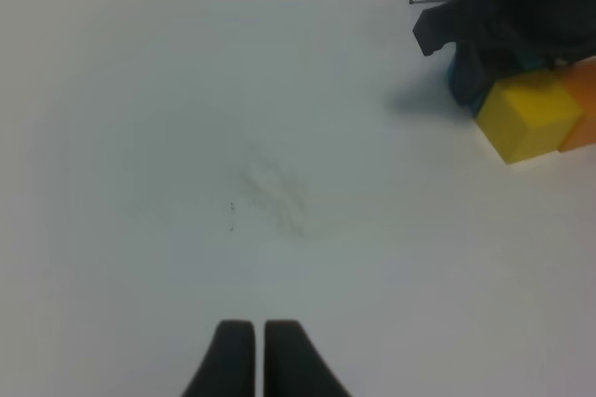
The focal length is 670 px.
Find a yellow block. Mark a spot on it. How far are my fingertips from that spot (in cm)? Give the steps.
Where the fingertips would meet: pixel (264, 344), depth ≈ 12.4 cm
Yellow block: pixel (527, 115), depth ≈ 37.1 cm
Ahead = object depth − fingertip depth = 37.1 − 12.4 = 24.7 cm
Right of the fingertips ≈ 15.0 cm
Down from the fingertips ≈ -6.5 cm
Straight-line distance = √(ahead² + right² + down²) = √(24.7² + 15.0² + (-6.5)²) = 29.6 cm
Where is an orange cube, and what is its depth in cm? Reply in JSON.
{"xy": [579, 78], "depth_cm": 38.7}
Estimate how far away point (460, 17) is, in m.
0.35
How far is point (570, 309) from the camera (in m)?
0.34
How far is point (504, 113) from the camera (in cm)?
38.4
